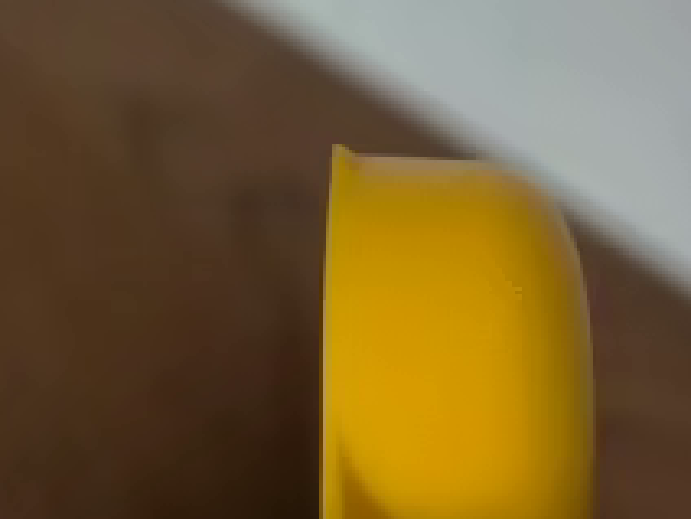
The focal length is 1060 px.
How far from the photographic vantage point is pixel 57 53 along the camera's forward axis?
0.598 meters

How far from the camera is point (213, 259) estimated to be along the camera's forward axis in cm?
51.9

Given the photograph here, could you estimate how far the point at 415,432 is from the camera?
4.04 inches

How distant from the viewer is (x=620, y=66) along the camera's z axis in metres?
0.466

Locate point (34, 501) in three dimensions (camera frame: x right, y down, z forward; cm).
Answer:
(-13.6, 10.6, 45.4)

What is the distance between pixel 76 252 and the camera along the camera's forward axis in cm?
52.4

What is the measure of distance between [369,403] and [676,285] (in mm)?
427

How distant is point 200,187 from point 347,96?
0.095m

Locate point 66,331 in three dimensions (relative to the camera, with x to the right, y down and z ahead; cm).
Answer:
(-13.3, 3.5, 50.0)

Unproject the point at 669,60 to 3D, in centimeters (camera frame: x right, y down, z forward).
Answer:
(13.3, -8.1, 44.4)

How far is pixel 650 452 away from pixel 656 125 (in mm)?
143

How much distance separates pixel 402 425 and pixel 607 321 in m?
0.408

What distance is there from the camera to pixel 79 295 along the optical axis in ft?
1.677

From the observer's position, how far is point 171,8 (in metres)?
0.613

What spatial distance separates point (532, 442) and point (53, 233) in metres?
0.458

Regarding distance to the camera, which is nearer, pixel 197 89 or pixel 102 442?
pixel 102 442

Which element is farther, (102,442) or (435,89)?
(435,89)

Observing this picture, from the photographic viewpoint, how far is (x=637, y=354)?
483mm

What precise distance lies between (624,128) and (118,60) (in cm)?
27.9

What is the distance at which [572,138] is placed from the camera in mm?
520
